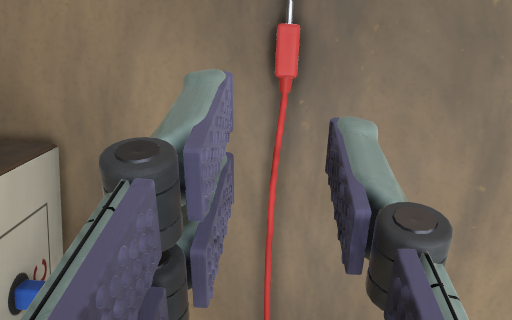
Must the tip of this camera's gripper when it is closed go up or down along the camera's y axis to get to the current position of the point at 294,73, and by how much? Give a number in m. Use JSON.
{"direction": "up", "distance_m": 0.049}

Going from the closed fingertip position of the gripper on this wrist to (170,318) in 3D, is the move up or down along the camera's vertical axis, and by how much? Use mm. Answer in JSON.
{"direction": "down", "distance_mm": 31}

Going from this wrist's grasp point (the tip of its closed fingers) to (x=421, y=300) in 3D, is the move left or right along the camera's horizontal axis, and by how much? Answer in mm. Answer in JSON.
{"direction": "right", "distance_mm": 21}

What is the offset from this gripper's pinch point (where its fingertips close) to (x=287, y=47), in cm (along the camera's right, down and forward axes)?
(1.0, -6.2, 12.4)

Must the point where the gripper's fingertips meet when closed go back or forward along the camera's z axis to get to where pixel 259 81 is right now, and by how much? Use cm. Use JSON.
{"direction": "forward", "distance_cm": 14.1}

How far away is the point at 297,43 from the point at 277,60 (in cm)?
1.4

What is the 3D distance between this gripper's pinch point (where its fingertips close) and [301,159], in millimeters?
152

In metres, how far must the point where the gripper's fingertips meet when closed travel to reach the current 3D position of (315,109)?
0.149

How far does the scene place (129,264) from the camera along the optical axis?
7.7 centimetres

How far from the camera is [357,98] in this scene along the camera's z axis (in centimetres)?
27.3

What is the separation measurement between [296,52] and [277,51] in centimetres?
1.0

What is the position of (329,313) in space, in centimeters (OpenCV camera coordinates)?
(4.6, 9.7, 30.8)

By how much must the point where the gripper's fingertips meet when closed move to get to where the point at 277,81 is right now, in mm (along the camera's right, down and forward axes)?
(6, -47, 140)

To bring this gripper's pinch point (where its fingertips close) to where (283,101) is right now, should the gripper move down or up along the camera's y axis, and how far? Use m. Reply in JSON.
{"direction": "up", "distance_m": 0.035}

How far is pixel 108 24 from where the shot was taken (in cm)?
26.9

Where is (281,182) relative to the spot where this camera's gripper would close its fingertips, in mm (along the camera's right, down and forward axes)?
(9, 10, 155)

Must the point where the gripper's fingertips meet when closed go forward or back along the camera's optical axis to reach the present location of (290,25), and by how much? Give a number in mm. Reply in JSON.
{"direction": "forward", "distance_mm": 121}

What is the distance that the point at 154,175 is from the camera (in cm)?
8.9

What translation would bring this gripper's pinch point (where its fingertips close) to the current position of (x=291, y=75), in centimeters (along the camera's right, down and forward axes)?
(1.3, -4.8, 12.7)

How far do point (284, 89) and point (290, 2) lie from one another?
4.5cm
